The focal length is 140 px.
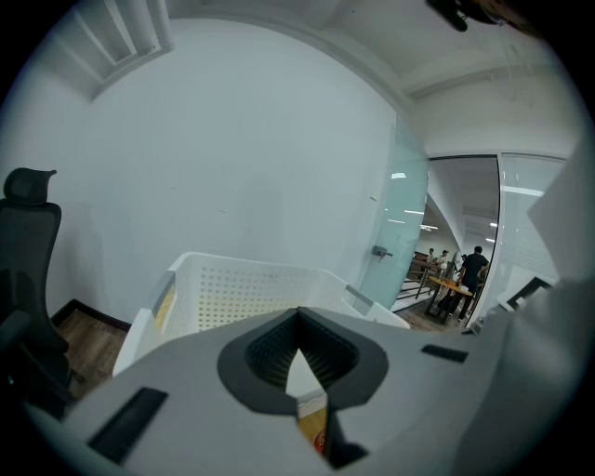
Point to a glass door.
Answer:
(394, 233)

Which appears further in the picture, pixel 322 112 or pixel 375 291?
pixel 375 291

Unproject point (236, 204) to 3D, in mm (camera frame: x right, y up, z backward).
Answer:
(-319, 180, -689)

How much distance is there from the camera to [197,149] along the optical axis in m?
0.55

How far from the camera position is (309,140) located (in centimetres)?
75.3

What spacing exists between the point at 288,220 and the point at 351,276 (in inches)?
29.70

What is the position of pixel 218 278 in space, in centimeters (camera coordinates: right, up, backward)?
(-16.1, -8.2, -25.9)

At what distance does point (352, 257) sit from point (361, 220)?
0.986 feet

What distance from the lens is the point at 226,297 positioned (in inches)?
10.78

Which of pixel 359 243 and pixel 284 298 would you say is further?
pixel 359 243

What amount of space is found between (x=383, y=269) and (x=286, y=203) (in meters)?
1.06

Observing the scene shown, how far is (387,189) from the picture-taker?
3.469 feet

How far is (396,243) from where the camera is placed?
3.878 ft

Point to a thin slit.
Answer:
(299, 371)

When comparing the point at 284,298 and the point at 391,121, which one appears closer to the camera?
the point at 284,298

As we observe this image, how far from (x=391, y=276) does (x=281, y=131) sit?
62.55 inches

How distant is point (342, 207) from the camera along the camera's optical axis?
0.95 meters

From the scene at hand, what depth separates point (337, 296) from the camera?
0.33 meters

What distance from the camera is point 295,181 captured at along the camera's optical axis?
782mm

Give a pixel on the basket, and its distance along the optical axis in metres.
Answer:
(232, 287), 0.277 metres
